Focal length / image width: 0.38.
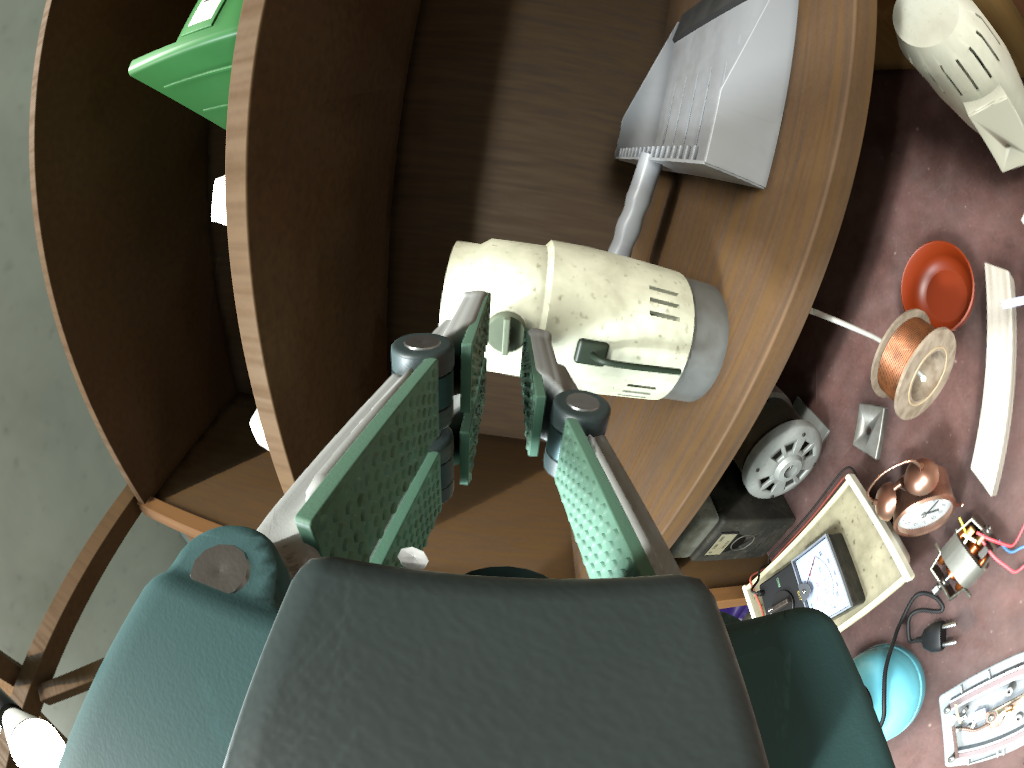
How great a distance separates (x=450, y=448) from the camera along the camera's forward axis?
132 mm

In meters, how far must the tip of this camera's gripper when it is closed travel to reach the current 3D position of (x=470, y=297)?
0.036

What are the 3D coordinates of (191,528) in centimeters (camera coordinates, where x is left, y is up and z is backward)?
(45.4, -20.5, -38.9)

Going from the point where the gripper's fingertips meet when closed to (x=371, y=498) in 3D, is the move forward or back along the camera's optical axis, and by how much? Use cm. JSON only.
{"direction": "back", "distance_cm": 10.2}

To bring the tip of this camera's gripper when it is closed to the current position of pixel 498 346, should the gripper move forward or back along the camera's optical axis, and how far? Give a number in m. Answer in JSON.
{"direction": "forward", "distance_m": 0.047}

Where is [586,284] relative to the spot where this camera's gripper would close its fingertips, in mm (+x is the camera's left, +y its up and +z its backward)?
(-48, 52, -45)

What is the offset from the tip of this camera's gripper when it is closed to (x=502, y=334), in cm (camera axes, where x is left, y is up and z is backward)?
(0.2, 2.2, -4.3)

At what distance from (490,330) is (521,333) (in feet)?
0.058

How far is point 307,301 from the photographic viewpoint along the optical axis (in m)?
0.300

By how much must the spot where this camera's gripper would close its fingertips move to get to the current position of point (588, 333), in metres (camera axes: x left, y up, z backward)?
(-0.048, 0.023, -0.046)

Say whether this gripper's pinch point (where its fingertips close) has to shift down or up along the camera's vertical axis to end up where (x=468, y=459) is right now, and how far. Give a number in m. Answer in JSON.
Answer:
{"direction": "down", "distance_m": 0.035}

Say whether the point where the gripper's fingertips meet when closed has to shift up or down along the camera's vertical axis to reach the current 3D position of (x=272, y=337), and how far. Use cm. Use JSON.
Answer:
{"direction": "up", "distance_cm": 2.9}

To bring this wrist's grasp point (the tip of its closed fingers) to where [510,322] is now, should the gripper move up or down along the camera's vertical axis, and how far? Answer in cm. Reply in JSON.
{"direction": "up", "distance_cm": 2.7}

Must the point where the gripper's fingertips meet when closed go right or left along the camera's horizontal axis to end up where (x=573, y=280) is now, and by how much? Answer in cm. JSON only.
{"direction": "right", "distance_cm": 4.0}

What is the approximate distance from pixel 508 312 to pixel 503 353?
0.023 meters

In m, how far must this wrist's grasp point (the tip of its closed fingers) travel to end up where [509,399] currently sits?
0.478

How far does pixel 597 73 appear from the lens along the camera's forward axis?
0.375 m

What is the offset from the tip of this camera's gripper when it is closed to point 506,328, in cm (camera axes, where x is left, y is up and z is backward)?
(-0.1, 2.4, -3.5)

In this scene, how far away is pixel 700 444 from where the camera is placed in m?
0.249

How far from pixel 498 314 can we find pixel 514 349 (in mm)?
22
